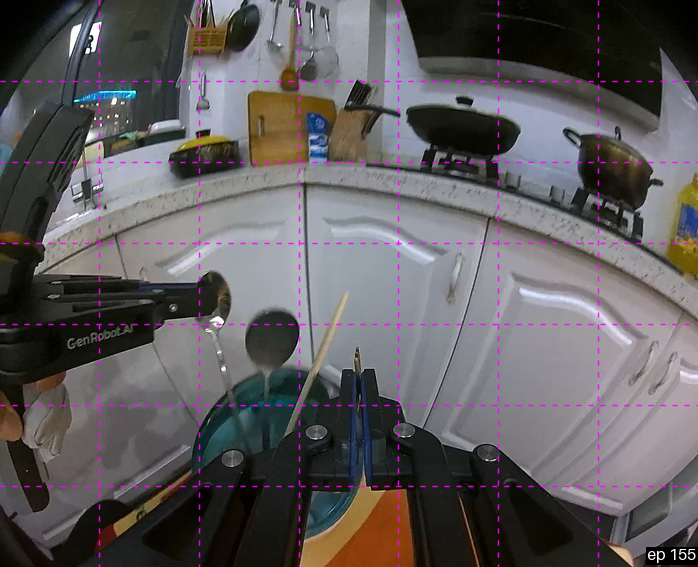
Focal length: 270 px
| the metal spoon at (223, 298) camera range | 0.17 m. |
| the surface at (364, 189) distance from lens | 0.53 m. |
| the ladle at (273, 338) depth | 0.17 m. |
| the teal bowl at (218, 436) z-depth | 0.17 m. |
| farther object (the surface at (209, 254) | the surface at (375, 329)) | The surface at (375, 329). |
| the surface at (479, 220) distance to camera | 0.41 m. |
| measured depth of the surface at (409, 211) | 0.49 m. |
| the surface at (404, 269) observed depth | 0.56 m. |
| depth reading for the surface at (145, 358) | 0.44 m. |
